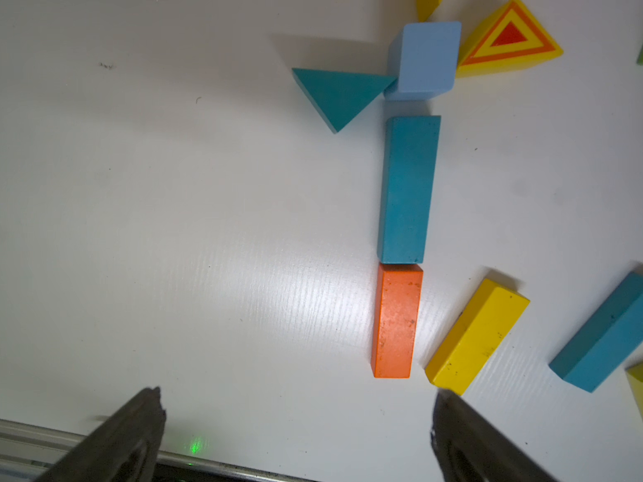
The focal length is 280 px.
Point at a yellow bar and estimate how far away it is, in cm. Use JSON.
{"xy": [494, 308], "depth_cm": 20.4}
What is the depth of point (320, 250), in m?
0.211
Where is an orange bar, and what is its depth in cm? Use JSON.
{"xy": [398, 293], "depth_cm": 20.3}
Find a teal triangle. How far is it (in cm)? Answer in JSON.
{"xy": [340, 93], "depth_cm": 15.3}
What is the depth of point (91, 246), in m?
0.219
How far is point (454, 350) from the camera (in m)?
0.217
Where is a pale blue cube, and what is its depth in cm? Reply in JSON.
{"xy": [423, 50], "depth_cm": 14.4}
